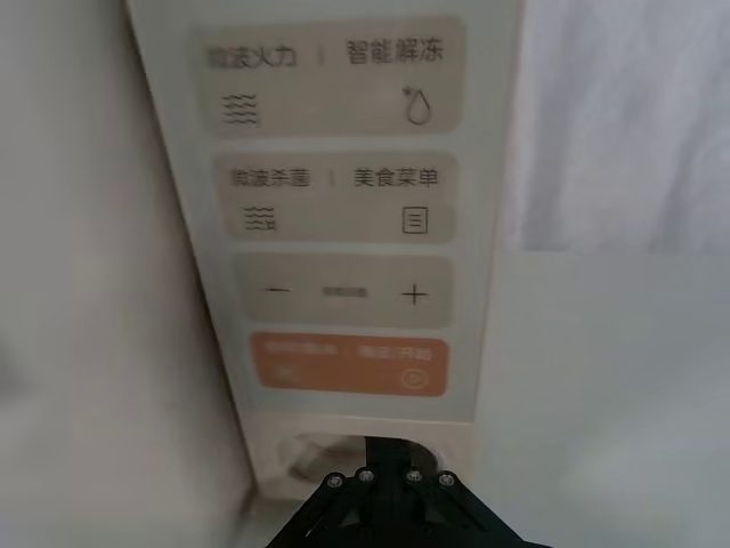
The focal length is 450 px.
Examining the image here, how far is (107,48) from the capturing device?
97 mm

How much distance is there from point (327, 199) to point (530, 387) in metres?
0.184

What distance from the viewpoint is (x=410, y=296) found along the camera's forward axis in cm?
12.0

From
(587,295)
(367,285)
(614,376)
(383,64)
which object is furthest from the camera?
(587,295)

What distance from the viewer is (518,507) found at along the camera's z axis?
186 mm

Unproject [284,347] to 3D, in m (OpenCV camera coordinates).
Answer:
(-0.024, 0.021, 0.135)

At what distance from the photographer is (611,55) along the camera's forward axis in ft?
1.155

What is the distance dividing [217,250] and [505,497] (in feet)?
0.520

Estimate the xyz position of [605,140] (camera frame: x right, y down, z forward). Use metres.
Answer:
(0.209, -0.117, 0.386)

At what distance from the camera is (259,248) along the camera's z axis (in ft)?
0.386

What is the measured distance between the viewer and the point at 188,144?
0.105 meters

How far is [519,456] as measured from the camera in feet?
0.677

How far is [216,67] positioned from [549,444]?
207mm

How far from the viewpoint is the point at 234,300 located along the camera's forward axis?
12.8 centimetres

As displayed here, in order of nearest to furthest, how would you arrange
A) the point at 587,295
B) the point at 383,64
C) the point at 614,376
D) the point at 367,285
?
the point at 383,64 < the point at 367,285 < the point at 614,376 < the point at 587,295

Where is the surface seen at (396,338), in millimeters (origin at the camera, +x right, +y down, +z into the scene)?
(9, 18, 128)

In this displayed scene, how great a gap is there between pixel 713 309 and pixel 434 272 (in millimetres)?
276

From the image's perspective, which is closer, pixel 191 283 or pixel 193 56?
pixel 193 56

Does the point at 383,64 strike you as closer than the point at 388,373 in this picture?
Yes

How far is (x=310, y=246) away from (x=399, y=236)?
2.3cm

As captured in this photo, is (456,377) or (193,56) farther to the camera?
(456,377)

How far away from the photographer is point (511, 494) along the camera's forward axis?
19.1 cm

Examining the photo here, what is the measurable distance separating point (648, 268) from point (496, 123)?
1.001ft
